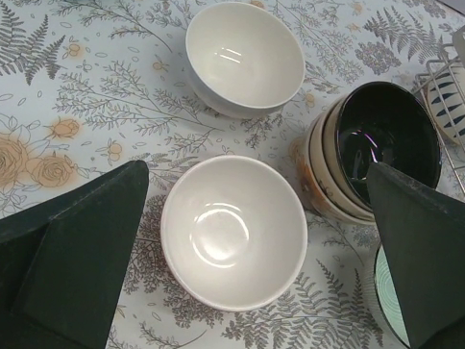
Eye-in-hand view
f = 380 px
Would a 0.2m slot accommodate the white bowl at pixel (232, 217) widthwise? (yes/no)

Yes

